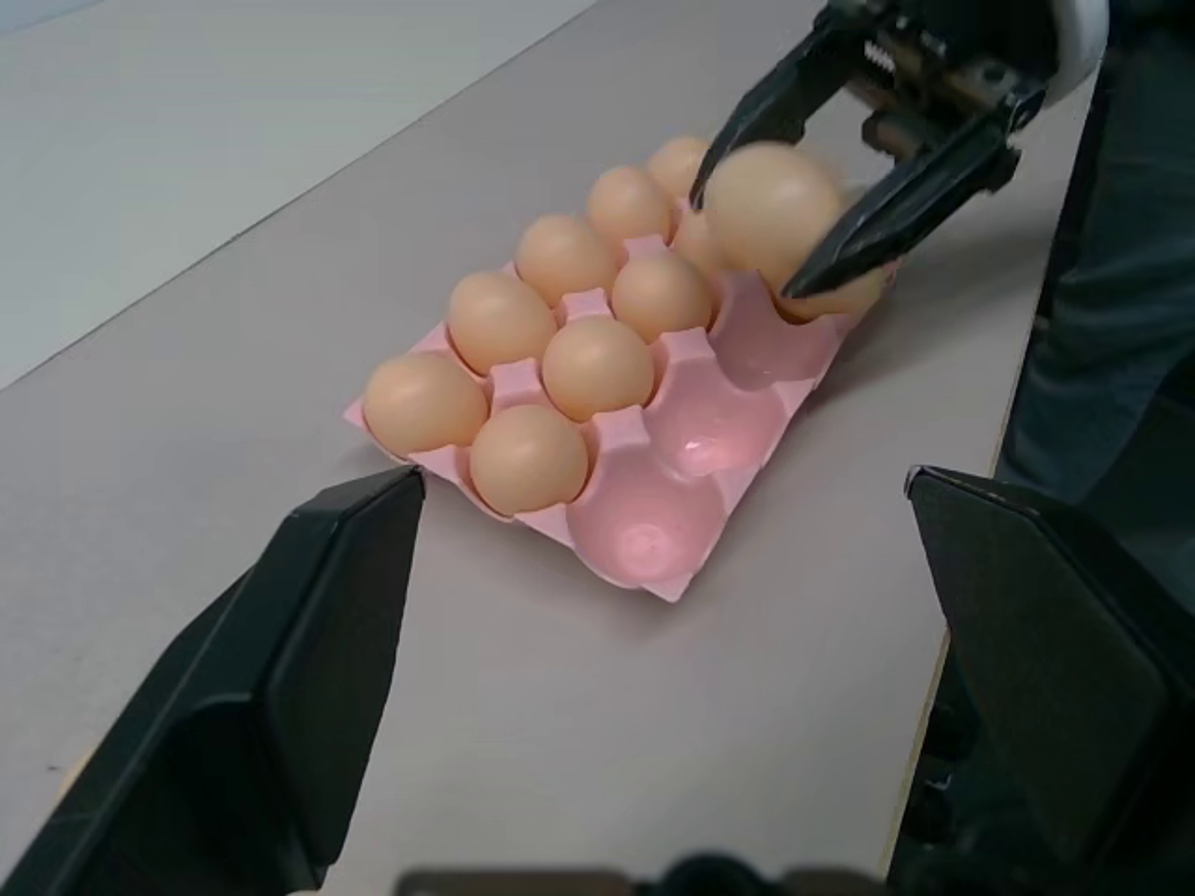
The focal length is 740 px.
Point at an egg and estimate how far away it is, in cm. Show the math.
Position in the image: (529, 458)
Edge pixels: (471, 471), (583, 443)
Span in pixels = sqrt((583 - 471)^2 + (471 - 443)^2) = 115 px
Physical span ≈ 3.6 cm
Depth = focal length * physical span / span in pixels = 740 * 3.6 / 115 = 23.2 cm
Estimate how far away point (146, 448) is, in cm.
27.7
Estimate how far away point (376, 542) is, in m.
0.081
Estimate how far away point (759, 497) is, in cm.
26.4
